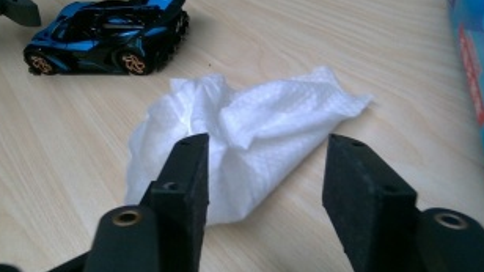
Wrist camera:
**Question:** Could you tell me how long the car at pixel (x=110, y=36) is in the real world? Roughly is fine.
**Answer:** Approx. 0.13 m.

